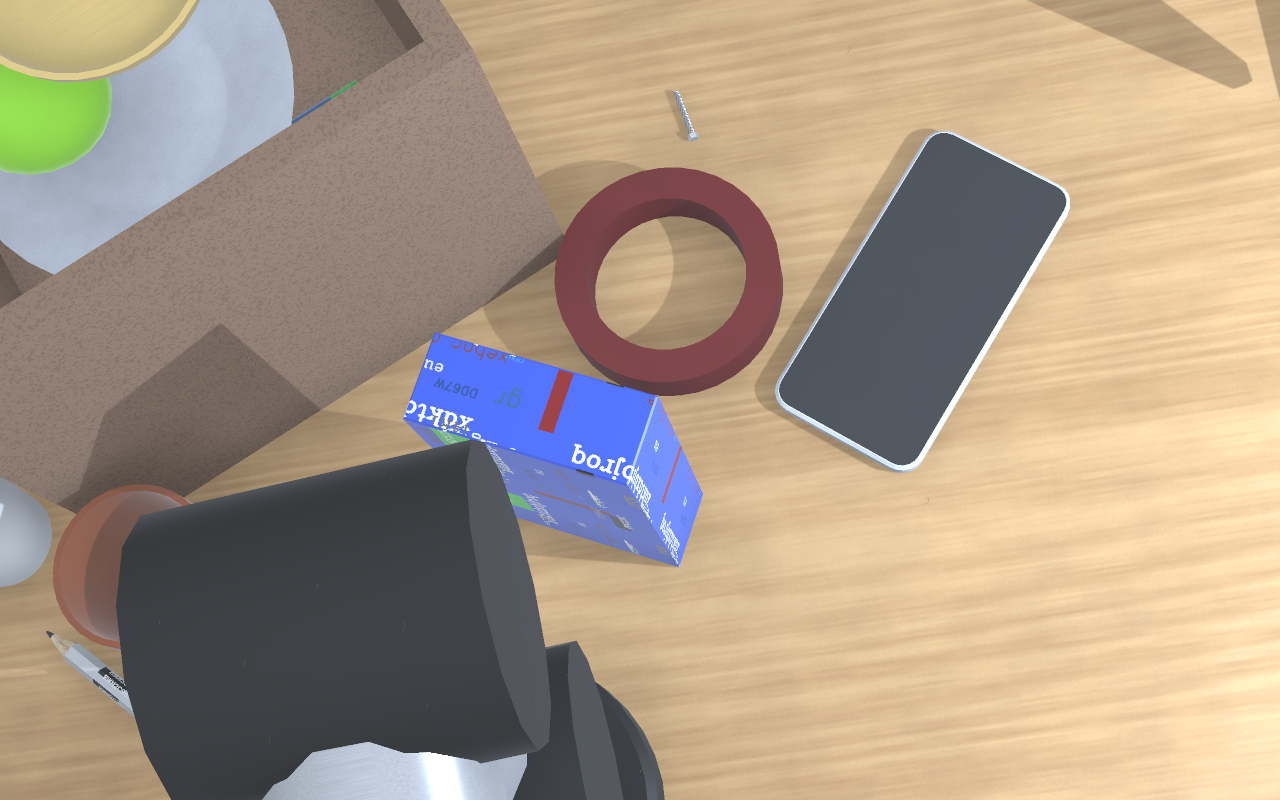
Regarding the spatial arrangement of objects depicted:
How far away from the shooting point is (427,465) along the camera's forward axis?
1.899ft

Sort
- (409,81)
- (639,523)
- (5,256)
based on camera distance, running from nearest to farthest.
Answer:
(409,81)
(639,523)
(5,256)

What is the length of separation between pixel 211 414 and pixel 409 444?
10.0 centimetres

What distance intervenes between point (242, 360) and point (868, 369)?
0.941ft

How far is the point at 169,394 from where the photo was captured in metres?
0.780

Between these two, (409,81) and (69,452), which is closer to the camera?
(409,81)

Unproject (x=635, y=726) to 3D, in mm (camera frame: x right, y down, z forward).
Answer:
(-2, 143, 791)

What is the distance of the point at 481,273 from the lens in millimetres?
853

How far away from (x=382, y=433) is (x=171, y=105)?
0.184 metres

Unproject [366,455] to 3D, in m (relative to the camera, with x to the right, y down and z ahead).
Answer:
(-0.133, 0.027, 0.874)

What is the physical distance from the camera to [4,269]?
36.05 inches

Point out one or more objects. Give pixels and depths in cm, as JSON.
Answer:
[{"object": "bolt", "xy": [686, 118], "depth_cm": 89.5}, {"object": "box", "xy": [563, 445], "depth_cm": 68.2}]

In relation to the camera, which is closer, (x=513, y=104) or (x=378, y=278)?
(x=378, y=278)

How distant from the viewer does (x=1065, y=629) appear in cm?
80.8

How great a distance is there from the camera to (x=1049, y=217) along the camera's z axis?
852 millimetres

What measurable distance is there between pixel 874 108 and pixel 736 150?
0.232 ft

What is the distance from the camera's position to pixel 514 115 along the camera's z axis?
91.2 centimetres

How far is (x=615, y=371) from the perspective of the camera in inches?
33.20
